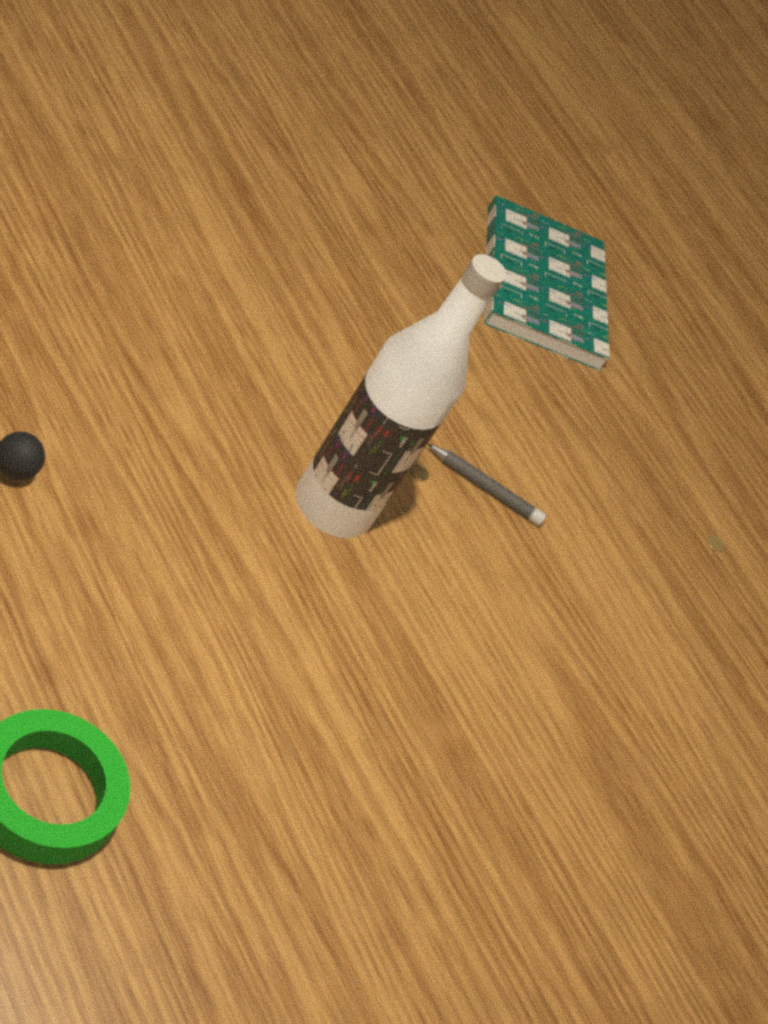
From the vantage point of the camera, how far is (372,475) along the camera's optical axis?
148.7cm

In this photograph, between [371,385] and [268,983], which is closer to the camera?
[268,983]

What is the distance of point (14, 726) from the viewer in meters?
1.25

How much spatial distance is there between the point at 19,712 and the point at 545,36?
54.00 inches

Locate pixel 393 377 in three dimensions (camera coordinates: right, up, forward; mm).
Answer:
(8, 109, 1420)

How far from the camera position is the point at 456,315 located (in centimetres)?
138.6

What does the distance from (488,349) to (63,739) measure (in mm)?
723

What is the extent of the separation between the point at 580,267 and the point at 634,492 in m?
0.31

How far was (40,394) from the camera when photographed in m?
1.50

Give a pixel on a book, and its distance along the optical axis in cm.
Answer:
(548, 283), 190.1 cm

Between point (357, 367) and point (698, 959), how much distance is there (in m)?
0.64

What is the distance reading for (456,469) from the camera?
65.46 inches

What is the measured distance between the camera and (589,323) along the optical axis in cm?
188.7

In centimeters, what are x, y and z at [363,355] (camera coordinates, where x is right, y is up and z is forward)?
(-2.0, 15.4, 171.9)

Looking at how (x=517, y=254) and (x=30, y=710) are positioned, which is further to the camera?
(x=517, y=254)

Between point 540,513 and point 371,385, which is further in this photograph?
point 540,513

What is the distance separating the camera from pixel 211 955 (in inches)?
48.46

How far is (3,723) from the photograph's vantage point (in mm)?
1247
